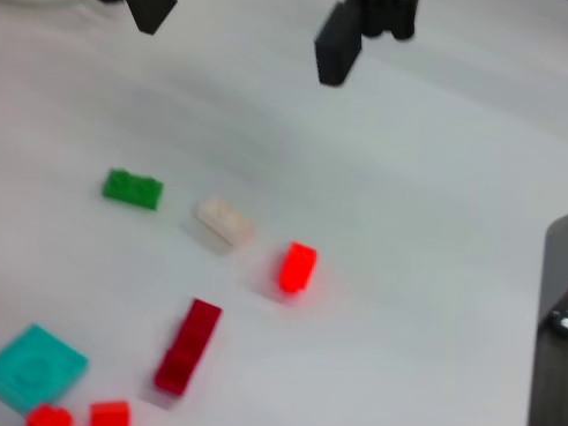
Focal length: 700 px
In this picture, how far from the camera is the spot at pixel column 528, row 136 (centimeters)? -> 57.2cm.
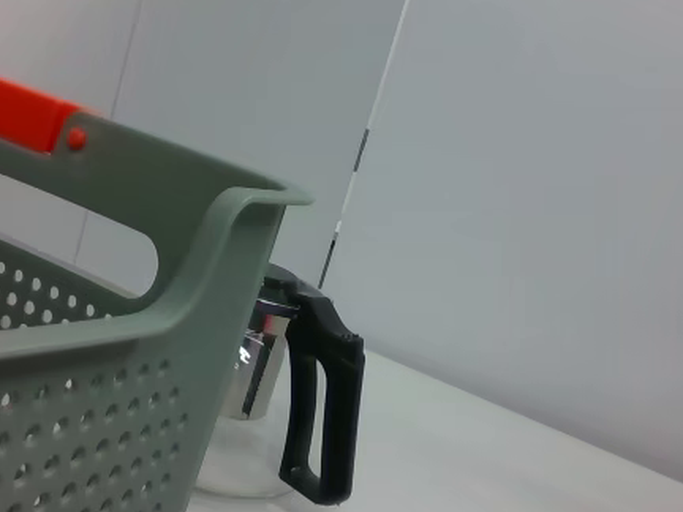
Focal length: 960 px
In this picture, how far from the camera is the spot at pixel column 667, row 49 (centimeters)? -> 84.3cm.
